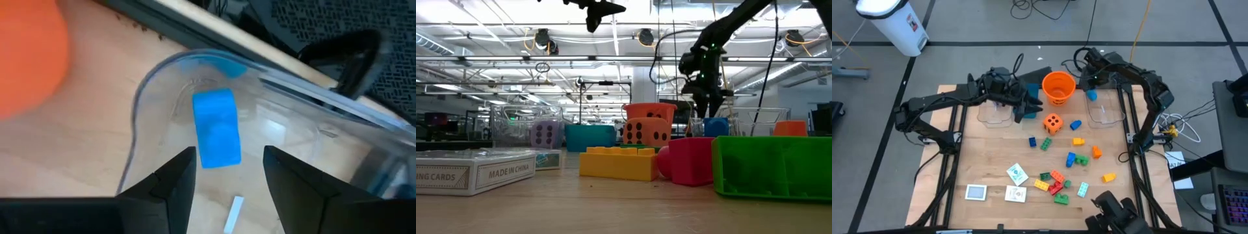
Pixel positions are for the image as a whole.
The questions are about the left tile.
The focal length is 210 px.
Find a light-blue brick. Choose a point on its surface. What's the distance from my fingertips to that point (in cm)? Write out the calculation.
Where the fingertips would meet: pixel (229, 154), depth ~ 10.9 cm
Light-blue brick: pixel (218, 133), depth ~ 13.9 cm
Forward = object depth - fingertip depth = 13.9 - 10.9 = 3.0 cm
Right of the fingertips ~ -0.4 cm
Down from the fingertips ~ -0.9 cm
Total distance = sqrt(forward**2 + right**2 + down**2) = sqrt(3.0**2 + (-0.4)**2 + (-0.9)**2) = 3.2 cm
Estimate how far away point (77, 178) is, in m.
0.198
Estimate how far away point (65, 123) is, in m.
0.186
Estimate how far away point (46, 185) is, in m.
0.197
